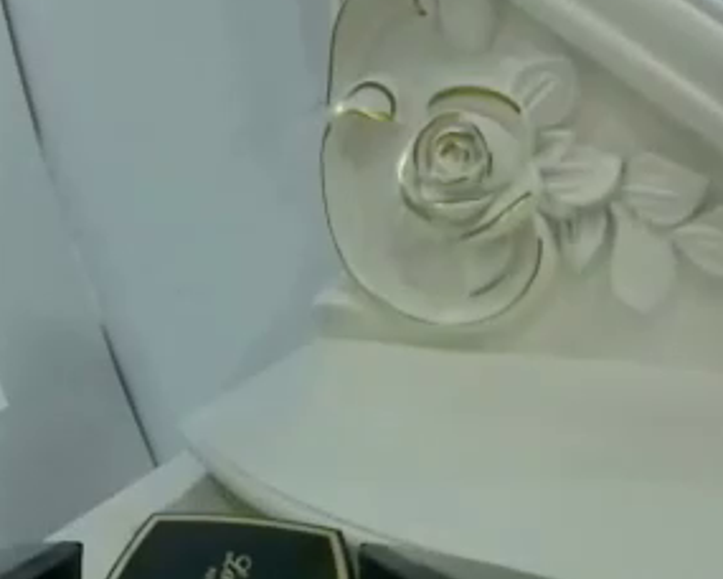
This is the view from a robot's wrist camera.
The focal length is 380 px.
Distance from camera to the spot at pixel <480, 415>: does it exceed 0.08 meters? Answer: yes
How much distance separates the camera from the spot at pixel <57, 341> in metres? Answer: 0.555
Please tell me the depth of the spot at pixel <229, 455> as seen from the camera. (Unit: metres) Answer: 0.144
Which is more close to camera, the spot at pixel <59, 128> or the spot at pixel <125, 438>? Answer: spot at pixel <59, 128>
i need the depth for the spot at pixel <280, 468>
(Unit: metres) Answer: 0.134
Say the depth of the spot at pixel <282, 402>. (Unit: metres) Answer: 0.187
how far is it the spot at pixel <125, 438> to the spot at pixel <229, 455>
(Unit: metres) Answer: 0.717
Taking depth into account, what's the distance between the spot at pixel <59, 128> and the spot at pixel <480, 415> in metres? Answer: 0.723
